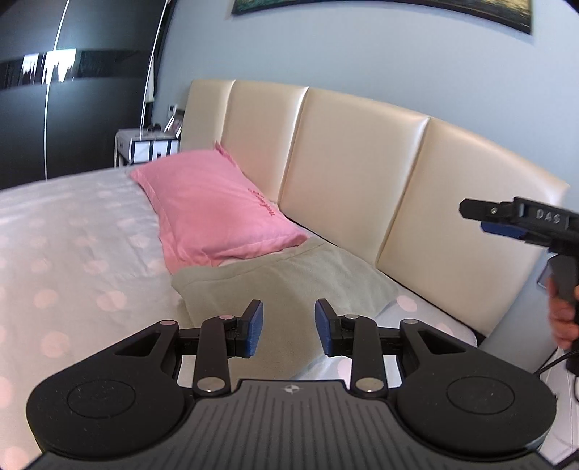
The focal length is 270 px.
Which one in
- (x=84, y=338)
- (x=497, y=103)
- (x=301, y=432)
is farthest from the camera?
(x=497, y=103)

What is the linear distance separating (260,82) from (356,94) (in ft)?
1.484

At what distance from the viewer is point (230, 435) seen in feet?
0.143

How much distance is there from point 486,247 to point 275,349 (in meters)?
0.640

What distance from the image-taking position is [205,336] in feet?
0.282

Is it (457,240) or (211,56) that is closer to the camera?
(457,240)

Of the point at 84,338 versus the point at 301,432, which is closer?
the point at 301,432

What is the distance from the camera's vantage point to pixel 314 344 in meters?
0.510

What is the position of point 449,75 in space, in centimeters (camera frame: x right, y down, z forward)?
(51.3, -53.8, 63.6)

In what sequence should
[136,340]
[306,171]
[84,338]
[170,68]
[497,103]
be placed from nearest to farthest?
[136,340] → [84,338] → [497,103] → [306,171] → [170,68]

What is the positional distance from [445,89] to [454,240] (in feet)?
1.602

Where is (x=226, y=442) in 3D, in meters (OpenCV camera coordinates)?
(-0.013, 0.040, 0.042)

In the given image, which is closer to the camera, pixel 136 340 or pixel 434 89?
pixel 136 340

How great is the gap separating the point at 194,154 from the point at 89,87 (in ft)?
4.807

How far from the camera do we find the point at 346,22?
0.799 m

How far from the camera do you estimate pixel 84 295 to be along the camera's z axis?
498 millimetres

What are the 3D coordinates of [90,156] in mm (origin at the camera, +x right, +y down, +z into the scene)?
(-1655, -705, 1700)

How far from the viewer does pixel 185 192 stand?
0.857 m

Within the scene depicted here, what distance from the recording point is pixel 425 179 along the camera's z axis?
71.5 centimetres

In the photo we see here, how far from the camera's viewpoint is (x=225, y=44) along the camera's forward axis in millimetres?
1246

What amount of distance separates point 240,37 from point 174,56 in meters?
0.845

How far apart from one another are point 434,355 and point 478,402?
0.024 m

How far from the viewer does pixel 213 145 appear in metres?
1.320
